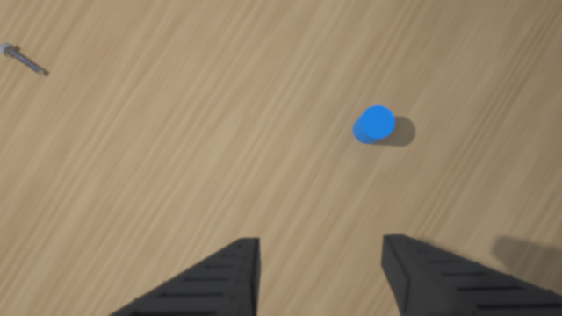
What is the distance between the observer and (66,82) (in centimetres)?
24.1

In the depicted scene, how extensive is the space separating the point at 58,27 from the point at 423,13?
0.259 m

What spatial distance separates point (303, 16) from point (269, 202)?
130 millimetres

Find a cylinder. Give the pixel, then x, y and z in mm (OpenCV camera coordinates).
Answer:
(373, 125), at (54, -19, 194)

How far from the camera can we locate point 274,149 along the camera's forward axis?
22.9 cm

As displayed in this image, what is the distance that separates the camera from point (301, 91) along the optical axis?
0.230m

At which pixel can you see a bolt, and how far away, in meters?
[11, 52], 0.238 meters

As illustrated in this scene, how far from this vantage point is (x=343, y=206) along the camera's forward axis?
223 millimetres

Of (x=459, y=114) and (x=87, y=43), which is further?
(x=87, y=43)

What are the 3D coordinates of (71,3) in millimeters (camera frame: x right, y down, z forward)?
(-152, -113, 245)

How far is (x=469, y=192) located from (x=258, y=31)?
7.00 inches

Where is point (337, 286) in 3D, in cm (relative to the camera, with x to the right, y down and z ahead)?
(3.7, 8.4, 22.0)

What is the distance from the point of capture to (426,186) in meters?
0.221

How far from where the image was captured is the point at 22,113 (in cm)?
24.2

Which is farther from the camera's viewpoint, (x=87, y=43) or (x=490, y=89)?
(x=87, y=43)

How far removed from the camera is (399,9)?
0.229m

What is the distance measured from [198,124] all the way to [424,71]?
15.7cm

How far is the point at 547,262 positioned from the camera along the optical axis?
213mm
